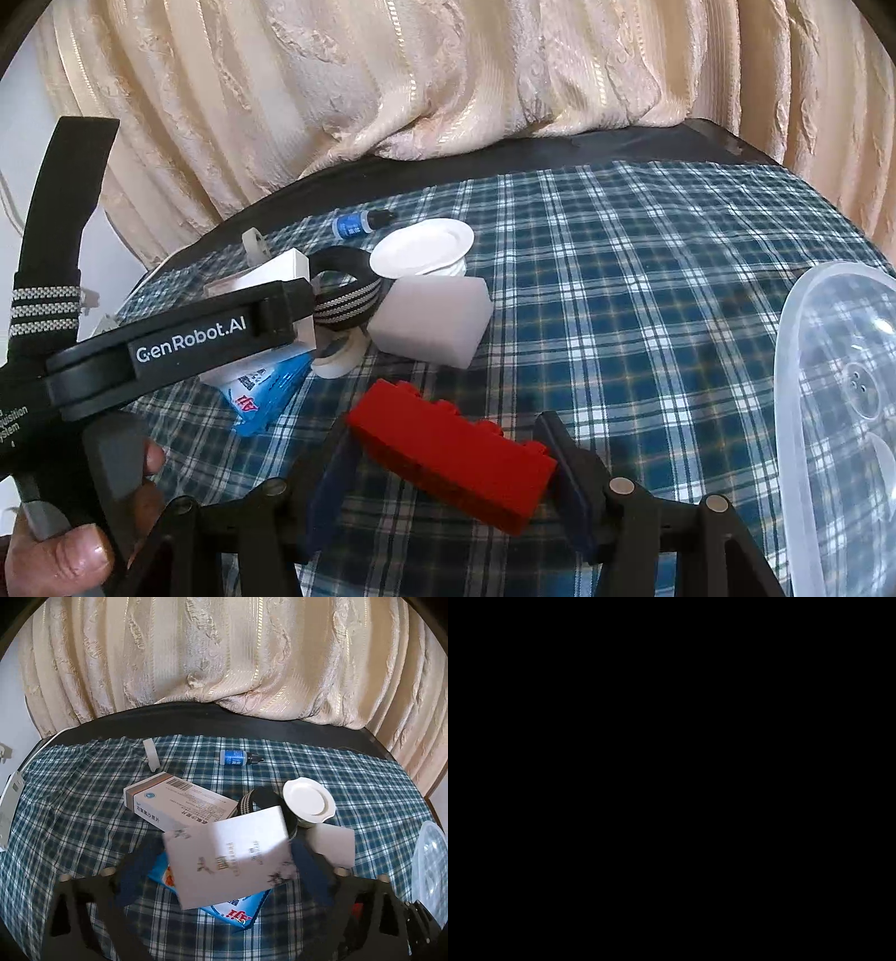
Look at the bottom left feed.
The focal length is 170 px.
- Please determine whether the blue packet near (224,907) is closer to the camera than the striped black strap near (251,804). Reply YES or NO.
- YES
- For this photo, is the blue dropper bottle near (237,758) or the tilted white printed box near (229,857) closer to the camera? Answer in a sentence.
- The nearer one is the tilted white printed box.
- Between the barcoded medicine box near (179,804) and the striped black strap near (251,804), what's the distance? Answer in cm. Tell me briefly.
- Roughly 6.3 centimeters in a straight line.
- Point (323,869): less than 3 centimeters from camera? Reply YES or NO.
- NO
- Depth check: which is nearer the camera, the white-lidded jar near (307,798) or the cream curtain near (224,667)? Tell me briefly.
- The white-lidded jar, it seems.
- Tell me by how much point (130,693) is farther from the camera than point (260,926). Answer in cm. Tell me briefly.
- Around 22.7 centimeters deeper.
